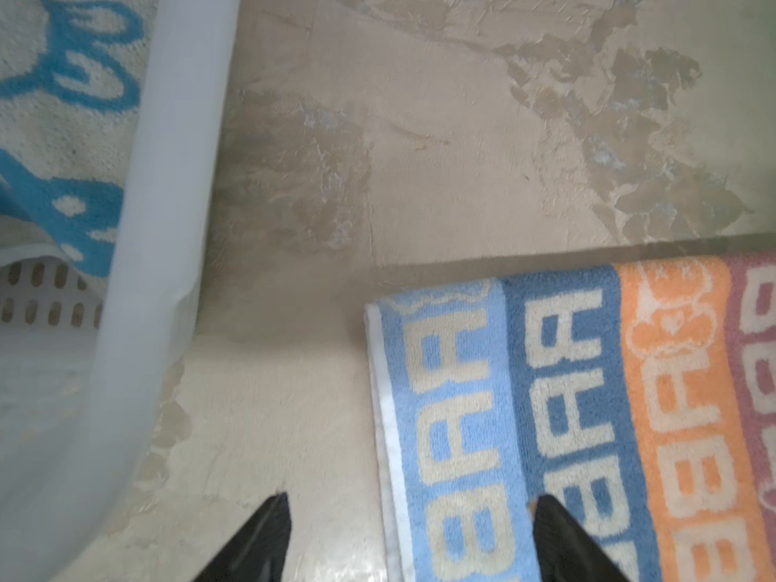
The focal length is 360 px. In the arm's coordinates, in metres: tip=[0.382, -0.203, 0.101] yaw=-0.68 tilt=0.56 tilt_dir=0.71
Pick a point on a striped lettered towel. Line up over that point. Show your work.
Striped lettered towel: pixel (645, 390)
Going straight down, the gripper lands at: (391, 407)
Error right in the image ~ 0.136 m
Error up in the image ~ 0.000 m
Image right, in the arm's axes = (cos(yaw), sin(yaw)) = (cos(-0.68), sin(-0.68)) = (0.778, -0.629)
Image up, in the arm's axes = (-sin(yaw), cos(yaw)) = (0.629, 0.778)
Move = error right * image right + error up * image up = 0.136 * (0.778, -0.629) + 0.000 * (0.629, 0.778) = (0.106, -0.086) m
New position = tip + move = (0.382, -0.203) + (0.106, -0.086) = (0.488, -0.289) m
Length of the move = sqrt(0.106**2 + (-0.086)**2) = 0.136 m
Lined up before the move (within 0.02 m)? 0.136 >= 0.02, so no
